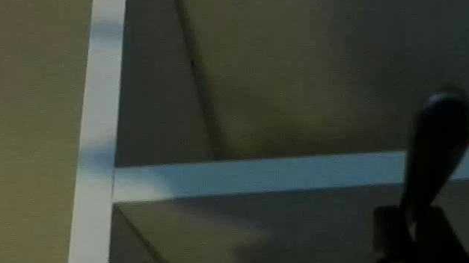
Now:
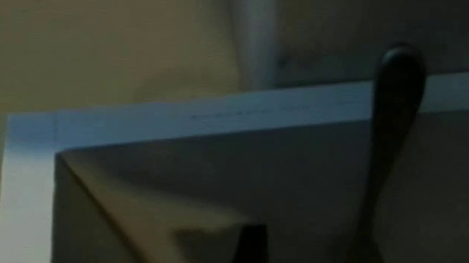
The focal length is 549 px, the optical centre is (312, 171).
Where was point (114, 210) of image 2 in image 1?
out of view
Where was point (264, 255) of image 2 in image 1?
on the gripper
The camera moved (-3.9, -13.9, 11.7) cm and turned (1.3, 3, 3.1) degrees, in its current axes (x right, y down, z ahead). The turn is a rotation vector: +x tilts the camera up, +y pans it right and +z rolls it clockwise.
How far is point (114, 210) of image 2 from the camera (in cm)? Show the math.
Match in image 1: out of view, so can't triangulate
Depth ≈ 18.6 cm
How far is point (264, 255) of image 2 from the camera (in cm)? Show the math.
Match in image 1: it moves with the camera, so can't triangulate
Depth ≈ 14.4 cm
